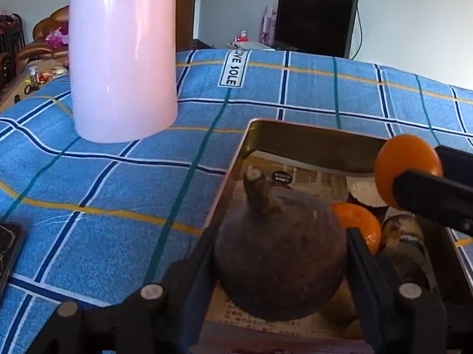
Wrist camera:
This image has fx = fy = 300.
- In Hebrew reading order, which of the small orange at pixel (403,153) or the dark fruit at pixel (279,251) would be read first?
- The small orange.
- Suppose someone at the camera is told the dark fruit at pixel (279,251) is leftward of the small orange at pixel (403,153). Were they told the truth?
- Yes.
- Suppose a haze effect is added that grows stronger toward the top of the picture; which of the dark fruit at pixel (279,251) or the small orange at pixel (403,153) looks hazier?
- The small orange.
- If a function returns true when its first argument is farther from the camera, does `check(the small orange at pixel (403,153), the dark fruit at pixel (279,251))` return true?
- Yes.
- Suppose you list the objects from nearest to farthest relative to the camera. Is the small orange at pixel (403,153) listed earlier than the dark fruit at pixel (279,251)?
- No.
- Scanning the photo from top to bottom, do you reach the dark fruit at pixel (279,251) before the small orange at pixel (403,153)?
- No.
